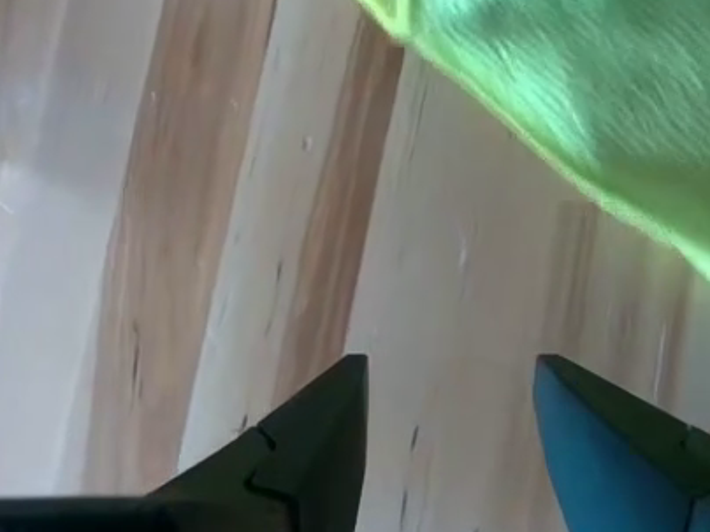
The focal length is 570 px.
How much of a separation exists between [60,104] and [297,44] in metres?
0.092

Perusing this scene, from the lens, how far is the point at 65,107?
0.204 meters

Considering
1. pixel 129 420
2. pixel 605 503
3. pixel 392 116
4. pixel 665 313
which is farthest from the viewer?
pixel 129 420

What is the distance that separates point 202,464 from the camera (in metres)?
0.065

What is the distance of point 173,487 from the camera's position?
0.203 feet

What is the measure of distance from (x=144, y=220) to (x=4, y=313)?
6.5 cm

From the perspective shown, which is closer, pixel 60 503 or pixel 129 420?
pixel 60 503

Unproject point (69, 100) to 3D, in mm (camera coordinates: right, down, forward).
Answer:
(-96, -56, 204)

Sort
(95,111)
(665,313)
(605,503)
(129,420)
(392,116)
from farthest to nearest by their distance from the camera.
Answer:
(95,111) > (129,420) > (392,116) > (665,313) > (605,503)

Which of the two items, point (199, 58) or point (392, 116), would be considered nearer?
point (392, 116)

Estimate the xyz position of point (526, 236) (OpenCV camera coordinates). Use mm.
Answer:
(41, -7, 134)

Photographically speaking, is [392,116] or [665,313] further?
[392,116]

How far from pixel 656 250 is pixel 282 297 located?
3.76 inches

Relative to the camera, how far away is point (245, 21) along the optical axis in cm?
17.8

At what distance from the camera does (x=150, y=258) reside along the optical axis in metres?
0.180

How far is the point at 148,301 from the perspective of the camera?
0.178m

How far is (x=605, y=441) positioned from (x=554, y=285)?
0.198 ft

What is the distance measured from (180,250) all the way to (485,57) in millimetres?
103

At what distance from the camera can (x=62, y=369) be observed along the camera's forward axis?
0.188 m

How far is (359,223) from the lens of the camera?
152mm

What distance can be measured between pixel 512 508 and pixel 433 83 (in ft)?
0.352

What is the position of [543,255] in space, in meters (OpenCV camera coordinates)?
(0.045, -0.002, 0.131)

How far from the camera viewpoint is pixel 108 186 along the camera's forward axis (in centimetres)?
19.1
